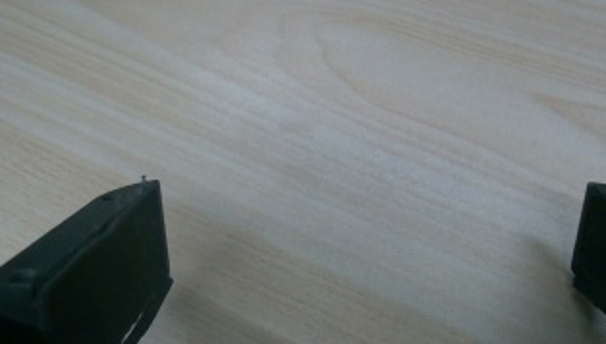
Query: what is distance of the spot at pixel (82, 163) to the camera
Tell me briefly.
Result: Somewhere near 121 millimeters.
Query: What's the distance to the spot at pixel (585, 151) from the camera position? Tell me briefly.
Result: 106 millimeters.
Query: Do you think the spot at pixel (207, 192) or the spot at pixel (172, 35) is closer to the camera? Tell me briefly.
Result: The spot at pixel (207, 192), by the look of it.
Query: Not the pixel distance, the real one: how far is the spot at pixel (172, 35) from the spot at pixel (367, 300)? Tell me briefly.
Result: approx 103 millimeters
Query: Estimate depth: the spot at pixel (296, 176). Tell me briefly.
Result: Its depth is about 112 millimeters.
Query: How much extra distance from the camera does the spot at pixel (367, 300) have compared with the spot at pixel (82, 221)? Tell me briefly.
Result: Close to 27 millimeters.
Query: I want to know how far the spot at pixel (207, 192) is from the spot at pixel (82, 221). Tell me briefly.
Result: Looks like 45 millimeters.
Query: What is the true 3D distance from the spot at pixel (585, 151) to the spot at pixel (296, 176)? Tell me briefly.
Result: Close to 78 millimeters.
